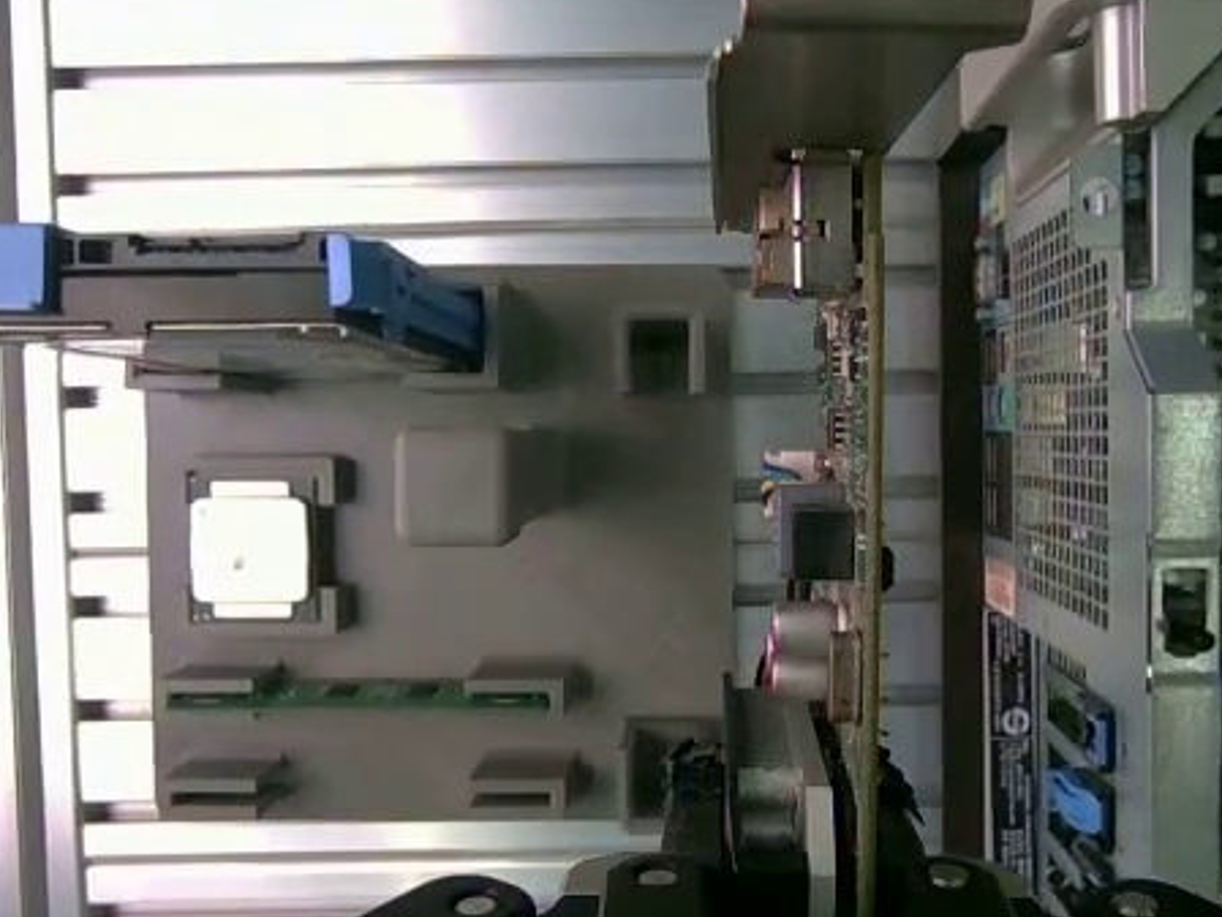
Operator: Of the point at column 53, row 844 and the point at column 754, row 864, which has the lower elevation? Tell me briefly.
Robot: The point at column 53, row 844 is lower.
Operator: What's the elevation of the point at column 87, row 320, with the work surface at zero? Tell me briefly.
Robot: It's 0.154 metres up.
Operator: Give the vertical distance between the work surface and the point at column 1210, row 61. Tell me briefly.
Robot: It's 0.153 metres up.
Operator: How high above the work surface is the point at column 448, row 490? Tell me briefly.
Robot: Its height is 0.141 metres.
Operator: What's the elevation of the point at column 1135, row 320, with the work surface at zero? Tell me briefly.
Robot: It's 0.141 metres up.
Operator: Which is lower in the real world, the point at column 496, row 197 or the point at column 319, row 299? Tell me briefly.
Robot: The point at column 496, row 197 is lower.
